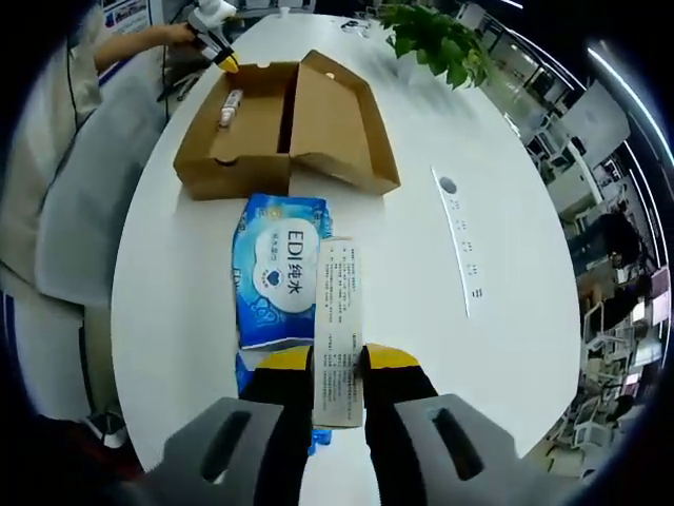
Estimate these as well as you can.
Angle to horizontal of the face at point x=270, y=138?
0°.
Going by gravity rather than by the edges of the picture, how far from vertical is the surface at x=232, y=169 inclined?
2°.
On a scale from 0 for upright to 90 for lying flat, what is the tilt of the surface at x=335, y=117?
57°.
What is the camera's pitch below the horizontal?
68°.
